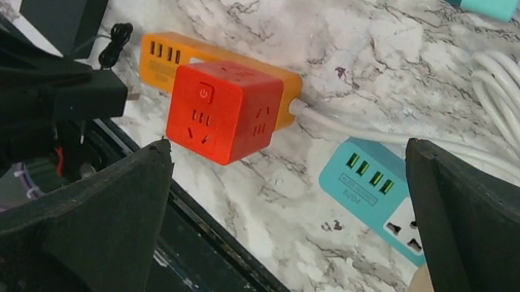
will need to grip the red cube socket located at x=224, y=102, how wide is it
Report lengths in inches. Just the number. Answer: 3.1
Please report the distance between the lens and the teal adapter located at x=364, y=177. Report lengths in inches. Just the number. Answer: 12.0
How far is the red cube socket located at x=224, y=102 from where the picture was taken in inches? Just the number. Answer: 10.8
